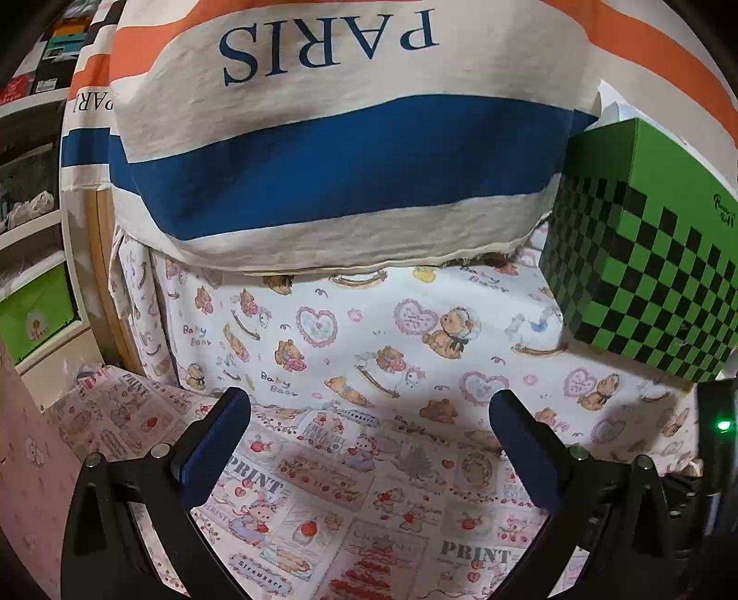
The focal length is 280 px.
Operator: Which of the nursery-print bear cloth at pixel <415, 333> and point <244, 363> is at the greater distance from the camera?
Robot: Point <244, 363>
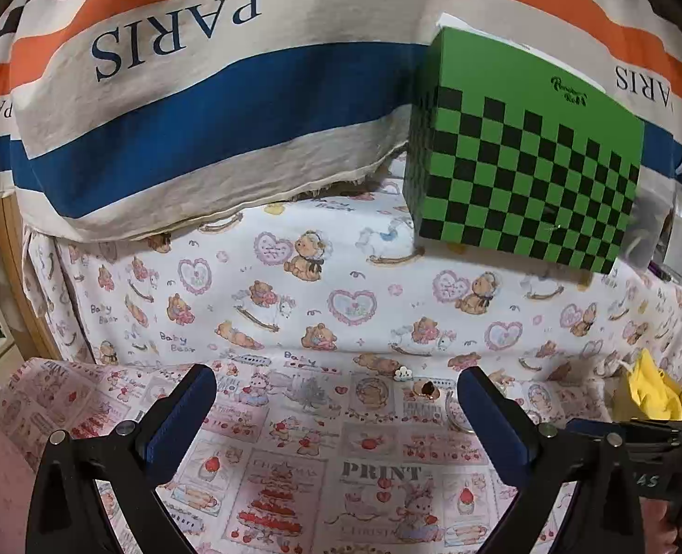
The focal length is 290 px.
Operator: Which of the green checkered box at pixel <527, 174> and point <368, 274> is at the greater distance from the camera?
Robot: Point <368, 274>
